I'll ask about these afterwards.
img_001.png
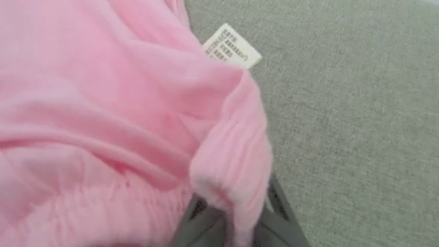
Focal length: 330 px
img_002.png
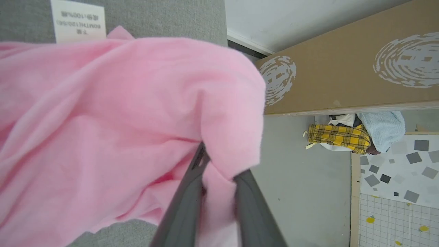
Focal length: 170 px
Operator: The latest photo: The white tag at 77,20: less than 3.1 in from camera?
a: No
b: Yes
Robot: a
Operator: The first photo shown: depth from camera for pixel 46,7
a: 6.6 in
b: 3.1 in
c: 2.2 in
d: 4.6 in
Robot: a
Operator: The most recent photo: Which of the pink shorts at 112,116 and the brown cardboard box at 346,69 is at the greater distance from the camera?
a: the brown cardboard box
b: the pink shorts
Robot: a
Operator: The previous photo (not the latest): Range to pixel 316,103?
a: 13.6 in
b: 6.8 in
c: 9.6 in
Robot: b
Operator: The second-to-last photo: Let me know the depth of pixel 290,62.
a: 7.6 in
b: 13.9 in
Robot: a
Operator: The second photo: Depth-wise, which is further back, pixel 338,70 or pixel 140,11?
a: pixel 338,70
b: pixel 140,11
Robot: a
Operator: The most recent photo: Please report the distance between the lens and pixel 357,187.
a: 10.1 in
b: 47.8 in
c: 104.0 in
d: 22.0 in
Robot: b
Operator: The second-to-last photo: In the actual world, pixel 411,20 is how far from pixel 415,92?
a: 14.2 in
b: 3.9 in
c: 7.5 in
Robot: b
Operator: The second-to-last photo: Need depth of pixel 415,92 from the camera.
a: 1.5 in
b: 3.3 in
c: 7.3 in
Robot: c
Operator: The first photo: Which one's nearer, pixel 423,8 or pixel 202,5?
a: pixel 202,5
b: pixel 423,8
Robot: a
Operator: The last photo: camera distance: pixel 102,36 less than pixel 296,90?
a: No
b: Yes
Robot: b
